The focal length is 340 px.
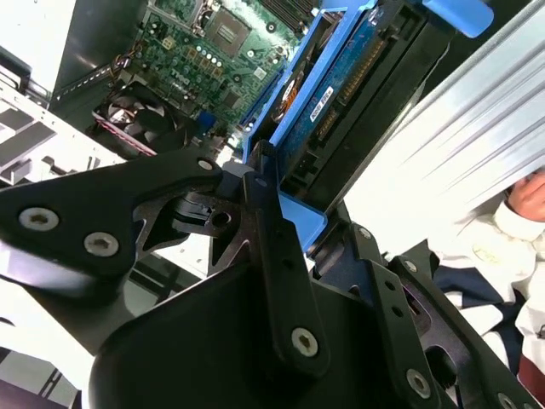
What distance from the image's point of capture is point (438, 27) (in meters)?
0.11

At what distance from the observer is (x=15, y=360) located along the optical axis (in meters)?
1.08

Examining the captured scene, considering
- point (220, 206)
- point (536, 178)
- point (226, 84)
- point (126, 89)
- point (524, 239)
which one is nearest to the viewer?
point (220, 206)

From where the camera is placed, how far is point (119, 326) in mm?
61

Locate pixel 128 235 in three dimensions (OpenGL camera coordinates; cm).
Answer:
(-3.0, -0.7, -7.1)

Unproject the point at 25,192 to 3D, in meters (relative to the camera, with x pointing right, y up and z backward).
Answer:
(-0.050, 0.002, -0.069)

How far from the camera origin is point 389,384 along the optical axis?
0.219ft

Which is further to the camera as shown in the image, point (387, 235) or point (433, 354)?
point (387, 235)

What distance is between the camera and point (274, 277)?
0.251 ft

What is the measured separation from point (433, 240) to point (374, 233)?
30.4 cm

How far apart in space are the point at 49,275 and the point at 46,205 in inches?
0.61

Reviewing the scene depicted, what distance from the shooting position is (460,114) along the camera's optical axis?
1.389ft

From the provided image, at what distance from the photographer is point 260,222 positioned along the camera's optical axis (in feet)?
0.30

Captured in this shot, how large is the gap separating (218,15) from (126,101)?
5.74 inches

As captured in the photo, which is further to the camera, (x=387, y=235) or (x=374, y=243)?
(x=387, y=235)

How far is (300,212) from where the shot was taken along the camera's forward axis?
0.13 meters

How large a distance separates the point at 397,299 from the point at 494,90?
0.42m

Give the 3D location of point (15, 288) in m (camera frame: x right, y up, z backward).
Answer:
(-0.047, -0.016, -0.062)

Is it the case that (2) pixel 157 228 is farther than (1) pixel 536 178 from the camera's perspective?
No

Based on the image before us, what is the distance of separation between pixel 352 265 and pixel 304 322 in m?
0.05

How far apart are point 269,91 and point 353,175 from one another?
0.33 meters

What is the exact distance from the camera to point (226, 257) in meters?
0.10

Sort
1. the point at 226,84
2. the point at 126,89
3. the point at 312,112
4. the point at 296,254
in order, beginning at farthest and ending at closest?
the point at 226,84 → the point at 126,89 → the point at 312,112 → the point at 296,254
